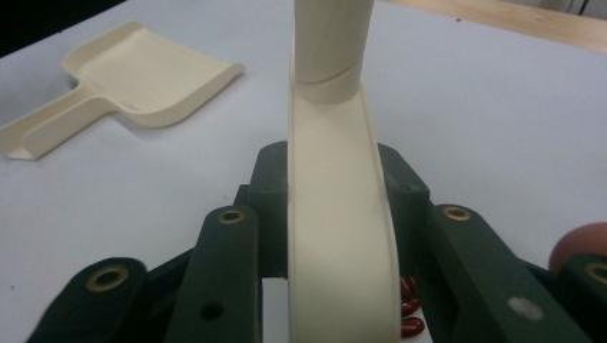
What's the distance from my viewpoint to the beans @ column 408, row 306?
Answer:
14.8 centimetres
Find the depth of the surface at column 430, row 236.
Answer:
7.1 centimetres
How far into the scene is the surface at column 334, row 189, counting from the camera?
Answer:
8.0 centimetres
